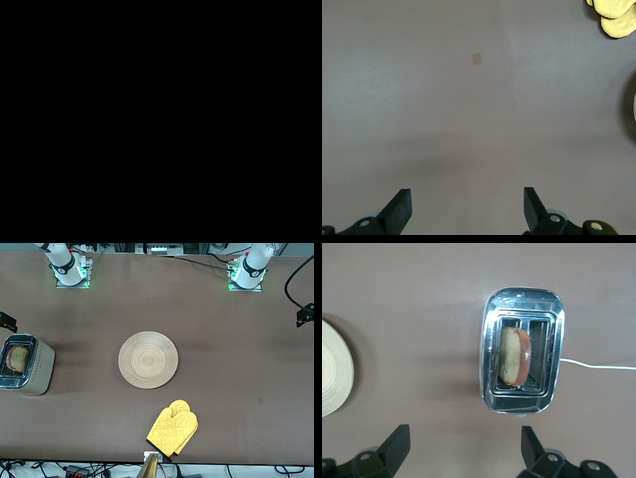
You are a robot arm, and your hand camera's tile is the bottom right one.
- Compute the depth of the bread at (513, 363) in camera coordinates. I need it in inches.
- Estimated at 13.3 in.
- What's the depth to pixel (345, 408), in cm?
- Somewhere near 56.8 cm.
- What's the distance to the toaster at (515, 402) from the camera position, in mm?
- Somewhere near 384 mm.
